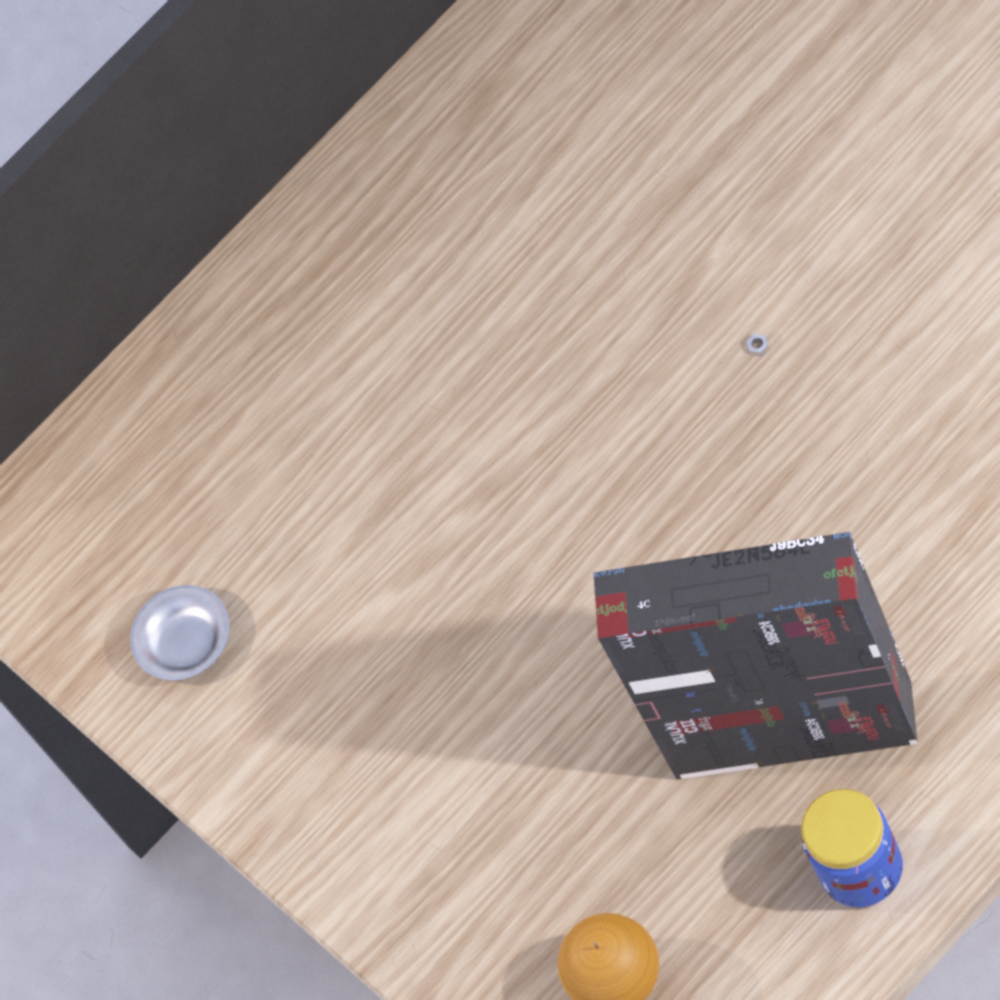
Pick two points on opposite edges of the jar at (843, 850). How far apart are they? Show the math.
Real span ≈ 6.5 cm
Endpoints: (813, 866), (889, 828)
Span in pixels = √((889 − 813)² + (866 − 828)²) = 85 px
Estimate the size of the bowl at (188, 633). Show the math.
Real span ≈ 8.2 cm
Endpoints: (131, 633), (228, 633)
Span in pixels = 228 − 131 = 97 px
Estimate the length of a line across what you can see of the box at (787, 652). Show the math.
Real span ≈ 21.5 cm
Endpoints: (621, 679), (892, 636)
Span in pixels = √((892 − 621)² + (679 − 636)²) = 274 px
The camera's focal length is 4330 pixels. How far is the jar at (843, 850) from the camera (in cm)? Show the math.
Depth = focal length × real span / span in pixels = 4330 × 6.5 / 85 = 331.1 cm
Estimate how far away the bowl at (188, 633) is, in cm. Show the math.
Depth = focal length × real span / span in pixels = 4330 × 8.2 / 97 = 366.0 cm
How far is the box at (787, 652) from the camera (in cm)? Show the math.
Depth = focal length × real span / span in pixels = 4330 × 21.5 / 274 = 339.8 cm
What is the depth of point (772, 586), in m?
3.193
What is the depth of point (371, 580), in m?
3.601
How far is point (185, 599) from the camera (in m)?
3.624
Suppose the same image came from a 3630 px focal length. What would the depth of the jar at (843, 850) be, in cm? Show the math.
Depth = focal length × real span / span in pixels = 3630 × 6.5 / 85 = 277.6 cm
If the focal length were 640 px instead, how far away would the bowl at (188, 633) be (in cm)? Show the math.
Depth = focal length × real span / span in pixels = 640 × 8.2 / 97 = 54.1 cm
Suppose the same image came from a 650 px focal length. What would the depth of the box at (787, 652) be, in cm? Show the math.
Depth = focal length × real span / span in pixels = 650 × 21.5 / 274 = 51.0 cm
